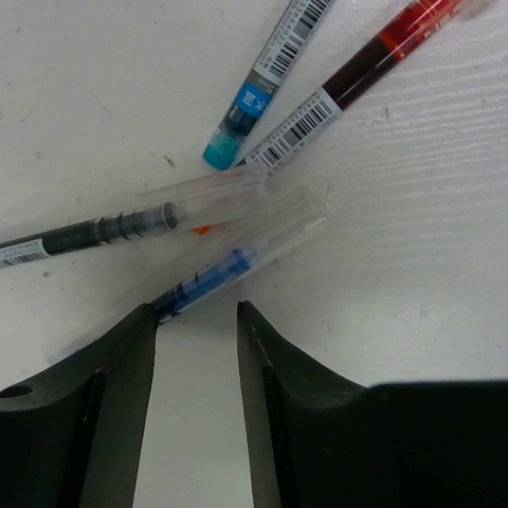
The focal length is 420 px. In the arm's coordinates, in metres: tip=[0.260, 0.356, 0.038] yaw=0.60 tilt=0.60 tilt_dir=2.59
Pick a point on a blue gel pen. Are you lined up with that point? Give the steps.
Blue gel pen: pixel (304, 15)
Going straight down, the gripper lands at: (200, 304)
Gap right in the image ≈ 0.033 m
Gap up in the image ≈ 0.091 m
Image right, in the arm's axes = (cos(yaw), sin(yaw)) = (cos(0.60), sin(0.60)) = (0.825, 0.565)
Image up, in the arm's axes = (-sin(yaw), cos(yaw)) = (-0.565, 0.825)
Move = gap right × image right + gap up × image up = 0.033 × (0.825, 0.565) + 0.091 × (-0.565, 0.825) = (-0.024, 0.094) m
Target = tip + move = (0.260, 0.356) + (-0.024, 0.094) = (0.236, 0.450) m
Length of the move = √((-0.024)² + 0.094²) = 0.097 m
Lined up (within 0.02 m)? 0.097 ≥ 0.02, so no
